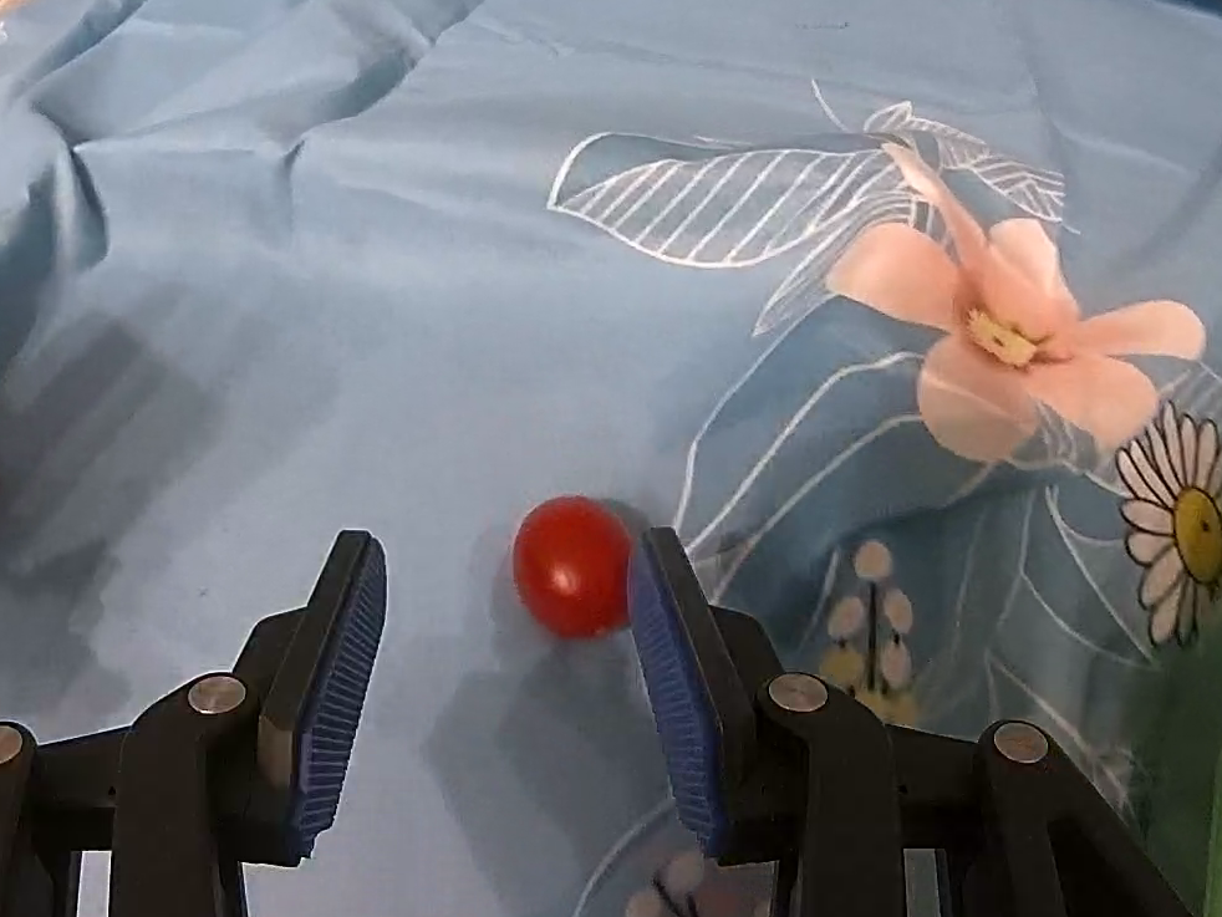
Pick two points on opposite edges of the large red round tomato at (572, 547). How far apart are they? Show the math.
Actual span ≈ 2.8 cm
Edges: (572, 497), (572, 637)
Apparent span = 637 − 497 = 140 px
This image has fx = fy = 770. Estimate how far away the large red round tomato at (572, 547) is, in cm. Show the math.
Distance = focal length × actual span / apparent span = 770 × 2.8 / 140 = 15.4 cm
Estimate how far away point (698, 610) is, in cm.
9.6
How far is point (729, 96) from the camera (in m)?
0.249
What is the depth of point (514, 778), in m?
0.134
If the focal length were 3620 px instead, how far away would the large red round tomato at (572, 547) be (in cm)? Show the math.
Distance = focal length × actual span / apparent span = 3620 × 2.8 / 140 = 72.4 cm
